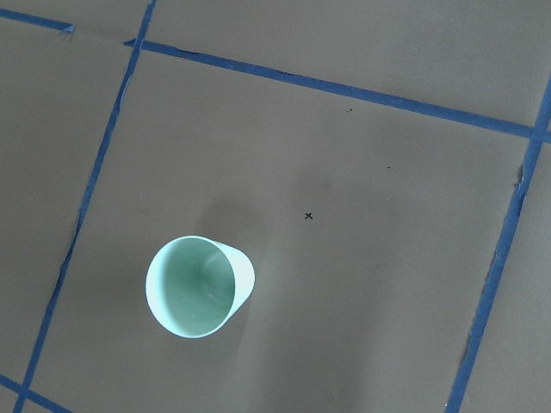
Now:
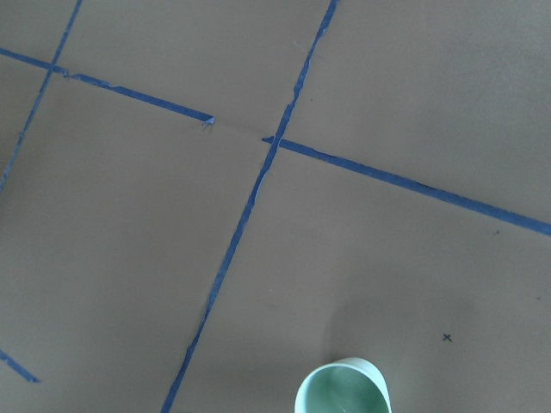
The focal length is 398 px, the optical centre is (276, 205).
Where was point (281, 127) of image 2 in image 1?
[142, 29]
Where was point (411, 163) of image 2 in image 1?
[269, 51]
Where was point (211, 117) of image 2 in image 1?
[69, 25]
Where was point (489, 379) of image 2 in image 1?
[347, 250]
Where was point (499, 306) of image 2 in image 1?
[354, 180]
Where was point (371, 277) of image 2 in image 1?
[237, 169]
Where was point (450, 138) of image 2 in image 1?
[305, 23]
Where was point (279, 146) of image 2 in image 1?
[141, 49]
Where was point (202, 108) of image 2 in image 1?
[59, 17]
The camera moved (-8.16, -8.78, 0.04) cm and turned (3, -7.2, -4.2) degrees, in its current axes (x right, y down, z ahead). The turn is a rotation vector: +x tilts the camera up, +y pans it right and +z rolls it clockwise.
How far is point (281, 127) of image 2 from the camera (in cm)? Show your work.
In image 1: (142, 29)
Lens distortion: small
Without the rotation = (142, 29) rotated by (-3, 7.2, 4.2) degrees = (210, 51)
Parallax in y = 51 - 127 = -76 px
Pixels from centre = 51 - 205 = -154 px
Depth = (focal length * move down - pixels from centre * move ahead) / parallax = (398 * (-8.78) - (-154) * 0.04) / (-76) = (-3494.44 - (-6.16)) / (-76) = -3488.28 / (-76) = 45.9 cm
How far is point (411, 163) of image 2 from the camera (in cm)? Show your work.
In image 1: (269, 51)
Lens distortion: small
Without the rotation = (269, 51) rotated by (-3, 7.2, 4.2) degrees = (329, 75)
Parallax in y = 75 - 163 = -88 px
Pixels from centre = 75 - 205 = -130 px
Depth = (focal length * move down - pixels from centre * move ahead) / parallax = (398 * (-8.78) - (-130) * 0.04) / (-88) = (-3494.44 - (-5.2)) / (-88) = -3489.24 / (-88) = 39.7 cm
